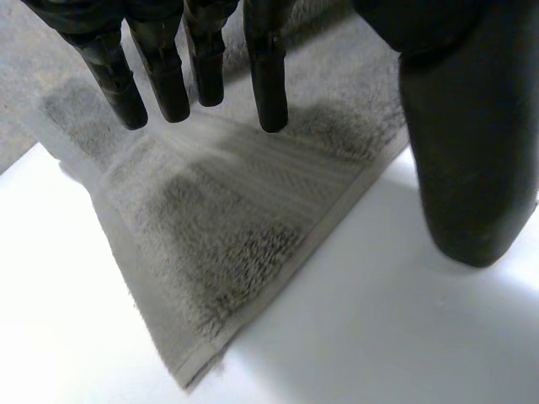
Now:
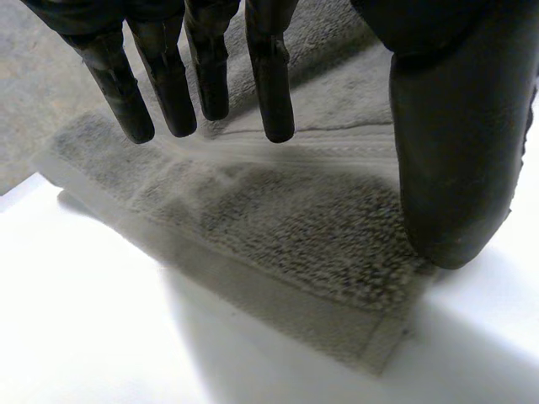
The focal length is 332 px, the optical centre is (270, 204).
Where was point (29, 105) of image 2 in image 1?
[12, 79]
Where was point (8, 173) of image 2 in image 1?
[4, 151]
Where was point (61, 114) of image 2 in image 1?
[47, 86]
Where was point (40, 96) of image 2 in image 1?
[22, 68]
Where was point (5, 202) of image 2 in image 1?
[7, 179]
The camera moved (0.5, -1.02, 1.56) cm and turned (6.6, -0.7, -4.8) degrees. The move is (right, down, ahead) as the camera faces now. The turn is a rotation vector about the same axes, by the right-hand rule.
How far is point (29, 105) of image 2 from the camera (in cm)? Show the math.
In image 1: (12, 79)
Lens distortion: small
With the camera's turn undone = (12, 79) rotated by (-6.6, 0.7, 4.8) degrees = (37, 102)
Shift in x = 37 − 29 = 8 px, too small to triangulate
Estimated depth ≈ 54.1 cm
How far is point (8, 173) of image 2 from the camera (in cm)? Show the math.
In image 1: (4, 151)
Lens distortion: small
With the camera's turn undone = (4, 151) rotated by (-6.6, 0.7, 4.8) degrees = (18, 169)
Shift in x = 18 − 8 = 10 px
Pixels from centre = 18 − 270 = -252 px
Depth = (focal length × move right − pixels from centre × move ahead) / shift = (332 × 0.5 − (-252) × 1.56) / 10 = (166 − (-393.12)) / 10 = 559.12 / 10 = 55.9 cm
